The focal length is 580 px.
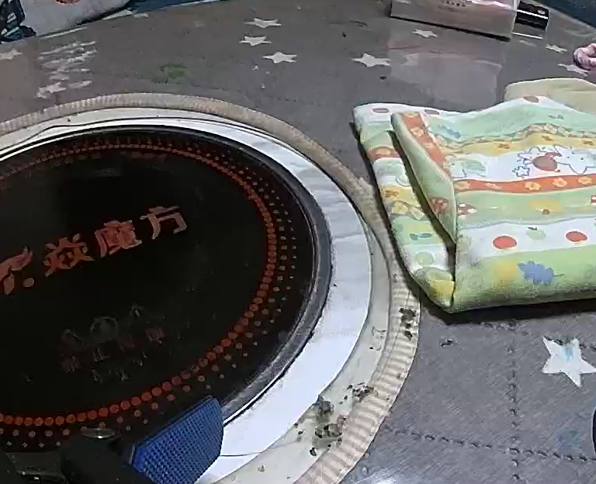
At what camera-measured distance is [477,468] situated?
17.3 centimetres

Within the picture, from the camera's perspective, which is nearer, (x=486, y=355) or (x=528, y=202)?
(x=486, y=355)

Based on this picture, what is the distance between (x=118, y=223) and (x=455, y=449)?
188 millimetres

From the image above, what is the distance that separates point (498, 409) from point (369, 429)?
0.05m

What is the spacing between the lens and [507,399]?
0.638 ft

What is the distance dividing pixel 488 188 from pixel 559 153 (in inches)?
2.28

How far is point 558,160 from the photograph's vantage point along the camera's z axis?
0.927ft

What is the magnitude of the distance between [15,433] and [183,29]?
0.40 meters

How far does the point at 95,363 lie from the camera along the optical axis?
0.688 feet

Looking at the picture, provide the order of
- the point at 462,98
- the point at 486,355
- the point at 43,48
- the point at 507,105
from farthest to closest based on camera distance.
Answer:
the point at 43,48, the point at 462,98, the point at 507,105, the point at 486,355

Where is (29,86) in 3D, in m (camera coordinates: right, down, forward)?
(-0.211, -0.117, 0.400)

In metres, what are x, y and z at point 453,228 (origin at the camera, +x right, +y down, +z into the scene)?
(0.067, -0.006, 0.246)

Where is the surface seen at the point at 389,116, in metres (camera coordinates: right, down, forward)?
(0.053, -0.075, 0.336)

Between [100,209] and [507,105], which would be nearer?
[100,209]

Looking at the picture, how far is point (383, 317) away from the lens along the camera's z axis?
0.745 feet

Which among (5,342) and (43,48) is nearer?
(5,342)

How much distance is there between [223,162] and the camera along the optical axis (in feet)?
1.06

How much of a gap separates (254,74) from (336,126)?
3.81 inches

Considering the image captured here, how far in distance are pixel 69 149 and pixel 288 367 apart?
0.688ft

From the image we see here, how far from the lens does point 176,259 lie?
0.844 ft

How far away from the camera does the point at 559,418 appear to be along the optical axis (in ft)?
0.61

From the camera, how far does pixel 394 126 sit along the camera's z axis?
12.57 inches

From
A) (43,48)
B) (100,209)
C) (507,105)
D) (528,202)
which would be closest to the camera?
(528,202)
